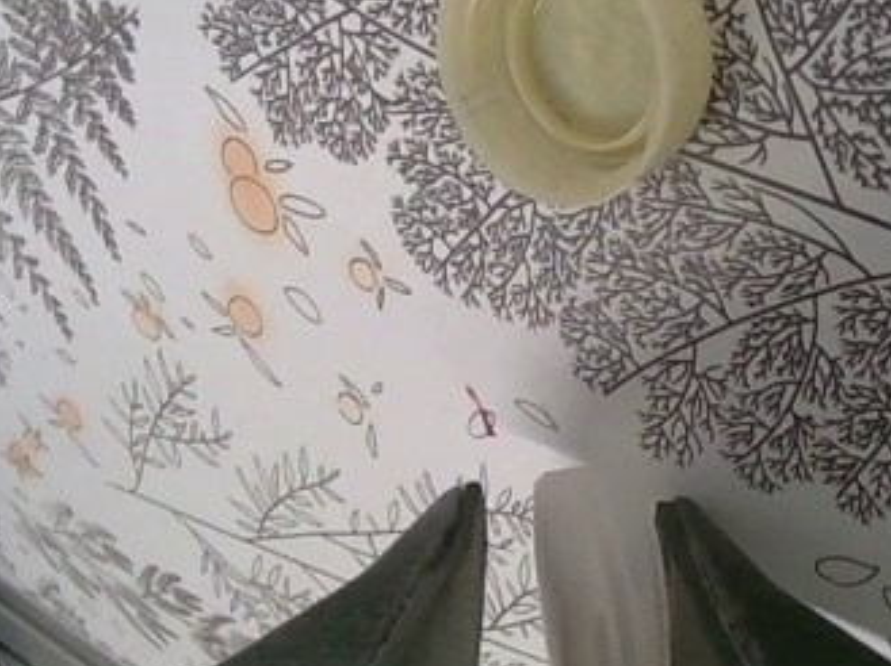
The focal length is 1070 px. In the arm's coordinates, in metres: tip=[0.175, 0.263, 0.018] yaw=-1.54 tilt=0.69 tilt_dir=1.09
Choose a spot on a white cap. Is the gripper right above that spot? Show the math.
White cap: pixel (602, 599)
Spot straight below the gripper: (586, 499)
Gap right in the picture ≈ 0.014 m
Gap up in the picture ≈ 0.000 m
Picture right, in the arm's axes = (cos(yaw), sin(yaw)) = (cos(-1.54), sin(-1.54)) = (0.031, -1.000)
Picture up, in the arm's axes = (-sin(yaw), cos(yaw)) = (1.000, 0.031)
Move = gap right · picture right + gap up · picture up = 0.014 · (0.031, -1.000) + 0.000 · (1.000, 0.031) = (0.000, -0.014) m
Goal = tip + move = (0.175, 0.263) + (0.000, -0.014) = (0.175, 0.249) m
Distance to move = √(0.000² + (-0.014)²) = 0.014 m
Lined up (within 0.02 m)? 0.014 < 0.02, so yes
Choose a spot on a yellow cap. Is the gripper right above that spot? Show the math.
Yellow cap: pixel (578, 58)
Spot straight below the gripper: (586, 499)
Gap right in the picture ≈ -0.004 m
Gap up in the picture ≈ 0.060 m
Picture right, in the arm's axes = (cos(yaw), sin(yaw)) = (cos(-1.54), sin(-1.54)) = (0.031, -1.000)
Picture up, in the arm's axes = (-sin(yaw), cos(yaw)) = (1.000, 0.031)
Move = gap right · picture right + gap up · picture up = -0.004 · (0.031, -1.000) + 0.060 · (1.000, 0.031) = (0.060, 0.006) m
Goal = tip + move = (0.175, 0.263) + (0.060, 0.006) = (0.235, 0.269) m
Distance to move = √(0.060² + 0.006²) = 0.060 m
Lined up (within 0.02 m)? 0.060 ≥ 0.02, so no
